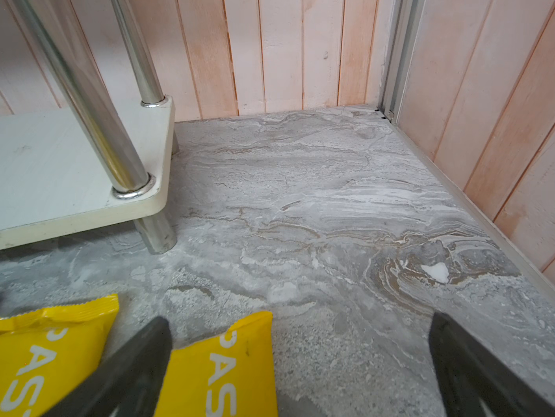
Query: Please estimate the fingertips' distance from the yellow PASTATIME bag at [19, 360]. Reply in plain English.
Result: I estimate 19.0 centimetres.
